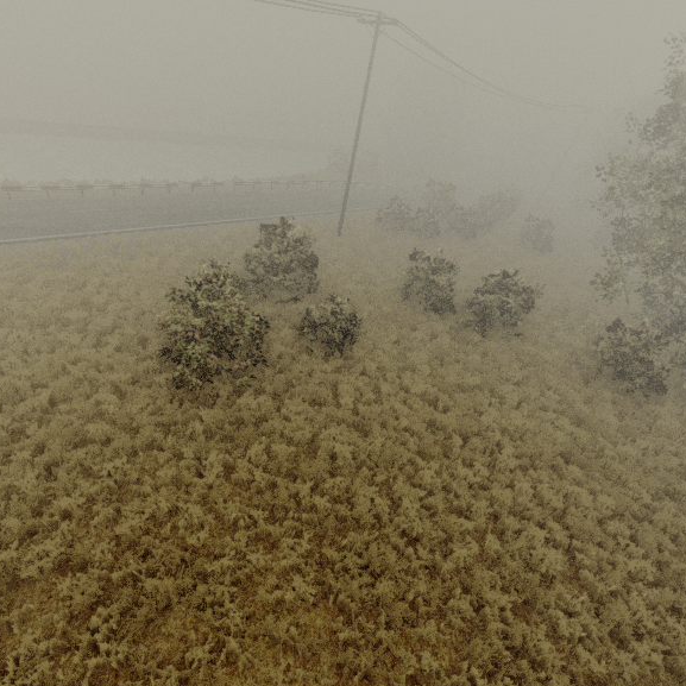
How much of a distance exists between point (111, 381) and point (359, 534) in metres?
8.45

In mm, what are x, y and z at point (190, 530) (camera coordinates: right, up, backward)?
(-3226, -3979, -7857)

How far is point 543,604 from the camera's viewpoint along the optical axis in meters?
8.04

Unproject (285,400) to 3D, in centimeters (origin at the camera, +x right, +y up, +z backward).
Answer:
(-178, -178, -1174)

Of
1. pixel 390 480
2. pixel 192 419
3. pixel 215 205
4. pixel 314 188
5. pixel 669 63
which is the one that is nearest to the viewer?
pixel 390 480

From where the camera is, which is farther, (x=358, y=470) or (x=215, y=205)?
(x=215, y=205)

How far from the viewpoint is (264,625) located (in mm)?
6512

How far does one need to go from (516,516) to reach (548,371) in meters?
8.19

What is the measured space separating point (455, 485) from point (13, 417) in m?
11.5

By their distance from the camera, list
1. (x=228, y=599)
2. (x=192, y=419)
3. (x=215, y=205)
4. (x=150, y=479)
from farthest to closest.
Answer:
(x=215, y=205) → (x=192, y=419) → (x=150, y=479) → (x=228, y=599)

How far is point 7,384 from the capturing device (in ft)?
33.1

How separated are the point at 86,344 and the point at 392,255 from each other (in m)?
18.6

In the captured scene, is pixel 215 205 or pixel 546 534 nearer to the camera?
pixel 546 534

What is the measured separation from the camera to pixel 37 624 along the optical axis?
6169mm

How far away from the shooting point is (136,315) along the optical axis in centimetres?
1444

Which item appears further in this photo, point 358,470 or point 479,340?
point 479,340

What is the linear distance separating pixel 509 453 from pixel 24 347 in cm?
1546

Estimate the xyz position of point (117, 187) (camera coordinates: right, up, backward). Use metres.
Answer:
(-15.95, 10.97, -26.58)

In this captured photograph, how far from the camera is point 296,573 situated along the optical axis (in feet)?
23.8
